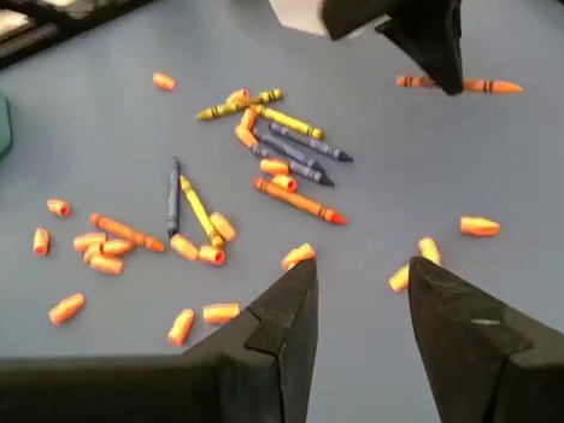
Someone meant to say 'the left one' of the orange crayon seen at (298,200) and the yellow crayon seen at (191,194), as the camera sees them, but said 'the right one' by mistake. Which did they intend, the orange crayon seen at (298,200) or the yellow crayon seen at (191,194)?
the yellow crayon
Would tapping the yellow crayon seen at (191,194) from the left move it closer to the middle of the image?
yes
